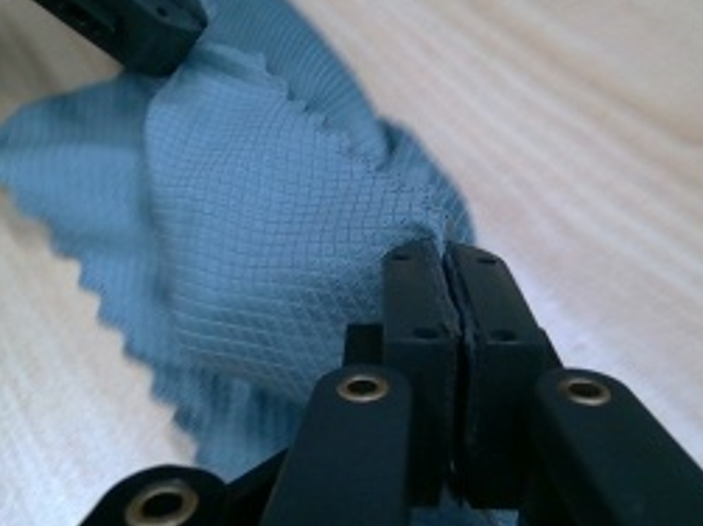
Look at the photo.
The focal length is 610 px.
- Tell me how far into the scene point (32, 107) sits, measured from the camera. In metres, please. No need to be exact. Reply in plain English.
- Looking through the camera, point (32, 107) is about 0.20 metres away.
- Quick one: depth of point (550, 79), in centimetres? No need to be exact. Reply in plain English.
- The distance from the camera to point (550, 79) is 20 centimetres.
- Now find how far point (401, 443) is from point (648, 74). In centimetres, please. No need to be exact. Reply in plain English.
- The straight-line distance between point (648, 74) and point (401, 443) is 19 centimetres.
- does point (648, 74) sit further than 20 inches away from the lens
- nope
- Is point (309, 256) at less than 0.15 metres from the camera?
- yep
